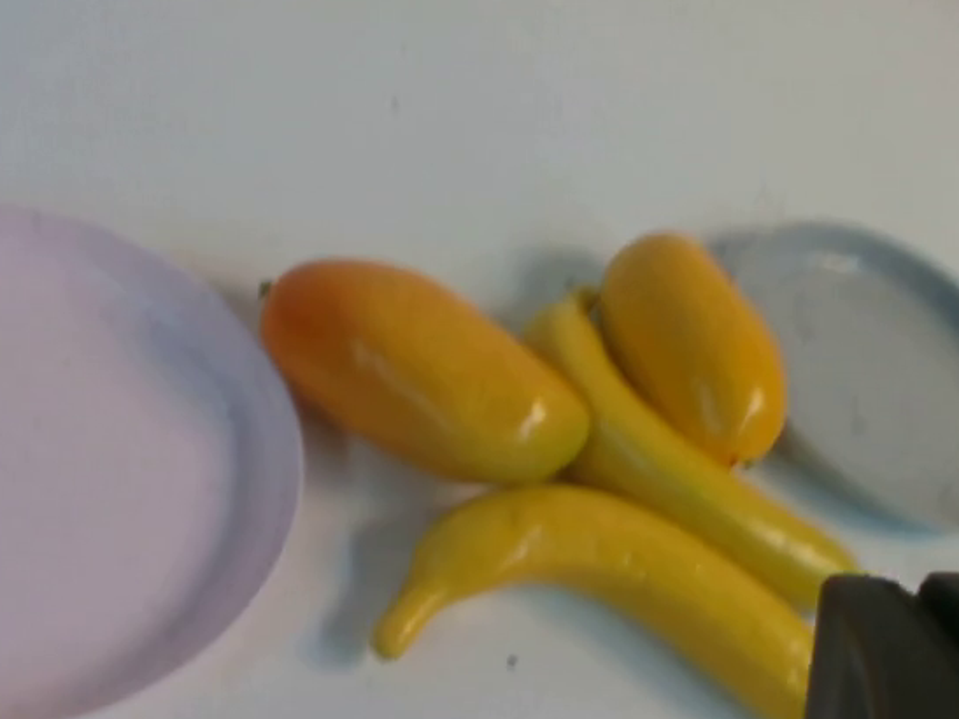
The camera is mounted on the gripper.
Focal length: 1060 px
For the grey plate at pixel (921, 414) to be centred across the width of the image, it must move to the left.
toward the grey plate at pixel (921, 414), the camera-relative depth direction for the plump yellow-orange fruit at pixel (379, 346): farther
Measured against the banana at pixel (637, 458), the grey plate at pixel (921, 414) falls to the right in the image.
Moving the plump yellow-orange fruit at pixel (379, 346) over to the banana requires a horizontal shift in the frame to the right.
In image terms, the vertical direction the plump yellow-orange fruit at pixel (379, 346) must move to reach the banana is down.
